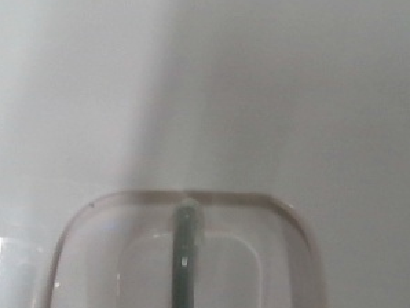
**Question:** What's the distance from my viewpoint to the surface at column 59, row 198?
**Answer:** Approximately 7.0 inches.

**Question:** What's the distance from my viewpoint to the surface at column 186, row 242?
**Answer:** Approximately 6.8 inches.

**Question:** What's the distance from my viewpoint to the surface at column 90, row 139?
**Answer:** Approximately 7.0 inches.

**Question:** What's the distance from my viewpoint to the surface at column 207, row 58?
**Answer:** Approximately 7.1 inches.

